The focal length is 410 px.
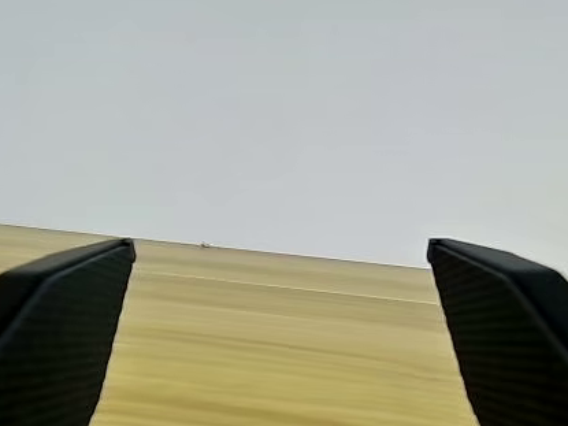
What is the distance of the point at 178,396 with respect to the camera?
0.29 metres

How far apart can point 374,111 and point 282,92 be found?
5.51 inches

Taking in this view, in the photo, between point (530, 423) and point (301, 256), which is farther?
point (301, 256)

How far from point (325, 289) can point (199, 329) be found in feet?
0.69

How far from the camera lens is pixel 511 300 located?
0.07 m

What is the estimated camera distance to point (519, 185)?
624 millimetres

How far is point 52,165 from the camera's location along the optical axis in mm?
688

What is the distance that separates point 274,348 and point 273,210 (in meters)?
0.34

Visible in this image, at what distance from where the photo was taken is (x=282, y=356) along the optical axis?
1.164 ft

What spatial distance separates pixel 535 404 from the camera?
63 millimetres

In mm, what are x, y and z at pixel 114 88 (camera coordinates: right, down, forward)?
(-265, -195, 648)

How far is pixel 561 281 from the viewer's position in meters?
0.07

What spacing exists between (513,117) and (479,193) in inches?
4.69

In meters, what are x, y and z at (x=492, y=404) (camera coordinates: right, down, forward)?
(0.037, 0.034, 0.074)

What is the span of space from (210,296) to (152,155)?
0.961ft

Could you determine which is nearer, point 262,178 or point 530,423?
point 530,423

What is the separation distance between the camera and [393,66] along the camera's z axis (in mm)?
598

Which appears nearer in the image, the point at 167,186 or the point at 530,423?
the point at 530,423

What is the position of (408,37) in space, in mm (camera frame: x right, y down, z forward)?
(176, -248, 588)

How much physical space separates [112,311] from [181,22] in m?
0.61

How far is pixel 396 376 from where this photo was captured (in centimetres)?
34.0
